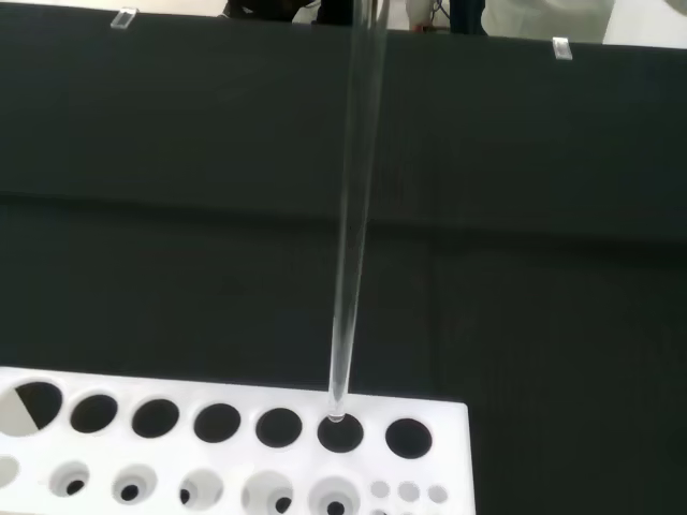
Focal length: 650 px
Of point (664,265) and point (536,399), which one is farther from the camera?
a: point (536,399) b: point (664,265)
Answer:
b: point (664,265)
How far is point (410,468) from where the picture was taken?
a: 290 millimetres b: 169 millimetres
Answer:
a: 290 millimetres
Distance from point (664,265) to point (114,185)?
a: 449 millimetres b: 718 millimetres c: 1147 millimetres
Answer:
a: 449 millimetres
Compute the depth of point (298,398) in camera coordinates.
a: 312 millimetres b: 222 millimetres c: 158 millimetres
Answer:
a: 312 millimetres
hey which is further back, point (163,55) or point (114,185)
a: point (114,185) b: point (163,55)
Answer:
b: point (163,55)
